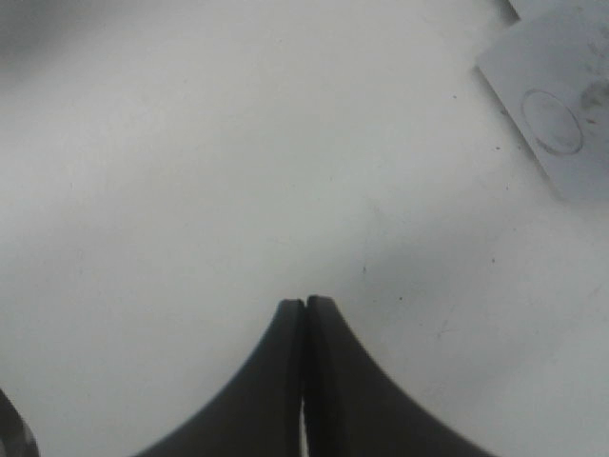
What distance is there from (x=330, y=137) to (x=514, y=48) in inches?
4.03

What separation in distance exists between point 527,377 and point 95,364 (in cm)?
25.4

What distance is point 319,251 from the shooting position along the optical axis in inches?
10.88

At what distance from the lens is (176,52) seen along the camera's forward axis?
0.263 metres

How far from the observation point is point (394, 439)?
0.063 m

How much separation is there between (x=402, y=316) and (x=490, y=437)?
0.093 m

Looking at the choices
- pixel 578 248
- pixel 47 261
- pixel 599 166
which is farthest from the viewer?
pixel 578 248

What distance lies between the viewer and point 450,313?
0.286 meters

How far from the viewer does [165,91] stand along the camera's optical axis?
0.263 meters

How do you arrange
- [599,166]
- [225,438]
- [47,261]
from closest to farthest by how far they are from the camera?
[225,438] < [599,166] < [47,261]

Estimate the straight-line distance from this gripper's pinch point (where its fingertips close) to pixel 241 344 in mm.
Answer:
164

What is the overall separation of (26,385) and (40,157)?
0.124 metres

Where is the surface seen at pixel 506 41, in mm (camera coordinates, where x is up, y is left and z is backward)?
(80, -96, -228)

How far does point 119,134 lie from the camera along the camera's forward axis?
0.262 m

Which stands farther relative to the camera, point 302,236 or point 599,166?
point 302,236

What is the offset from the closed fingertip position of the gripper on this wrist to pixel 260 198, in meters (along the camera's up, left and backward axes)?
(0.038, 0.025, -0.151)

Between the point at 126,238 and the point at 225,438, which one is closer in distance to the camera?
the point at 225,438

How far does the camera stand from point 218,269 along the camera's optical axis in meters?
0.270

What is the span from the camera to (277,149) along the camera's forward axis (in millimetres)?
271

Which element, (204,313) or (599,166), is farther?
(204,313)

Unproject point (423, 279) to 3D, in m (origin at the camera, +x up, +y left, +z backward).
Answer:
(-0.041, -0.071, -0.284)

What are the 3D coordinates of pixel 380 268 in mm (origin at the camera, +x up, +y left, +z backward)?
(-34, -45, -281)

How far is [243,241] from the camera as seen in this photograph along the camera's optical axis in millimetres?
271

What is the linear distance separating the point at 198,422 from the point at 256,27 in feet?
0.787

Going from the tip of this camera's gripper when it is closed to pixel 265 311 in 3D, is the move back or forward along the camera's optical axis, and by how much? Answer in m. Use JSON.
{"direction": "forward", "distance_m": 0.154}

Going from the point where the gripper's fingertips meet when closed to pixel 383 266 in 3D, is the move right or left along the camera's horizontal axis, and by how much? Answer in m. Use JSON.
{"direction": "right", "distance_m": 0.046}

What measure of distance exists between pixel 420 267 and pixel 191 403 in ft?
0.503
